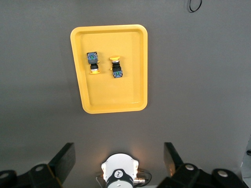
Query: Grasp planning: width of the yellow tray seen at <113, 109>, in centimeters? Just the number.
Result: 26.3
